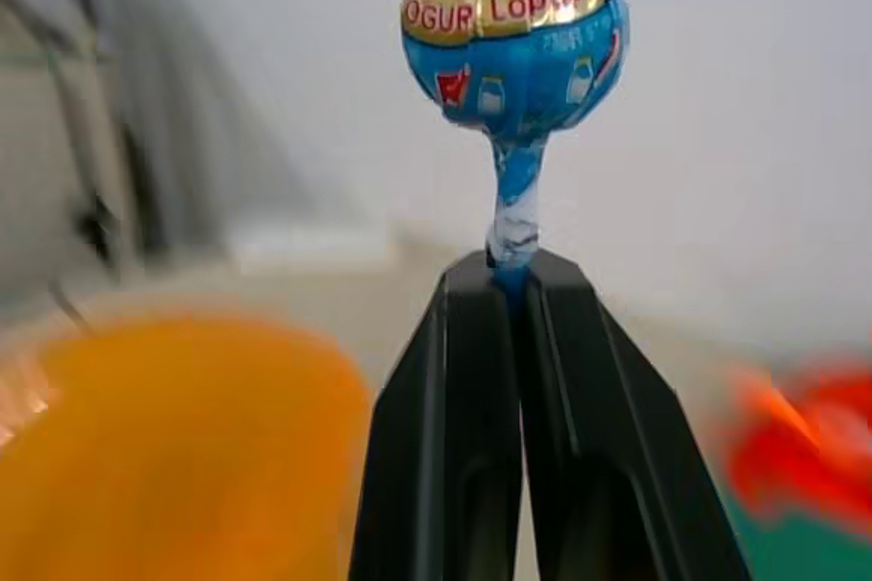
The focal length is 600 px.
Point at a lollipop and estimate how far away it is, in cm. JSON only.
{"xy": [514, 15], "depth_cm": 7.9}
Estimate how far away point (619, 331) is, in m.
0.07
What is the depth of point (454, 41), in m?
0.08
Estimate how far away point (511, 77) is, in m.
0.08
